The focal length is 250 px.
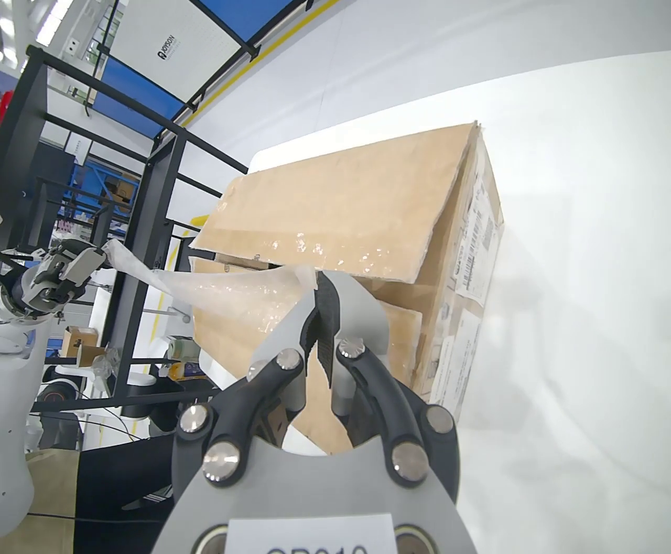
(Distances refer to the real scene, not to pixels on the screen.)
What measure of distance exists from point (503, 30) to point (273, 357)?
57.58 inches

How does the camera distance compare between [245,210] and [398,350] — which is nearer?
[398,350]

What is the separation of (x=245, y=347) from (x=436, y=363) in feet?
0.583

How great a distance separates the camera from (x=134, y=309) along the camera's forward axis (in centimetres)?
64.2

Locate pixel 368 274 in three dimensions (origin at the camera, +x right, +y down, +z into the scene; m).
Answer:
(0.023, 0.001, 0.153)

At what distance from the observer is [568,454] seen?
0.672ft

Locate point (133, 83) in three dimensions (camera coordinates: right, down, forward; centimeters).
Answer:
(-197.8, -190.9, 235.5)

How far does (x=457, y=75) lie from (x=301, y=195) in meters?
1.198

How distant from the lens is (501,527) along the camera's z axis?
0.220 metres

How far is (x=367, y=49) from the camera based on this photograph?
1.359m

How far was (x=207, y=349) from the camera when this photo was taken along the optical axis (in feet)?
1.011

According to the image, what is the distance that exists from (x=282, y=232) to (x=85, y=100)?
425.6cm

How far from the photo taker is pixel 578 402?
208mm

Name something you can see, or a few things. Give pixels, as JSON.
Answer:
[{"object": "tape strip", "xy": [225, 291]}]

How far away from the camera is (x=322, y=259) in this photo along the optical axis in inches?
7.37

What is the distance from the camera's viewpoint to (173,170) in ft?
2.221

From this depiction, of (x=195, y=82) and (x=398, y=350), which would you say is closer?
(x=398, y=350)

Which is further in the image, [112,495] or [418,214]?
[112,495]
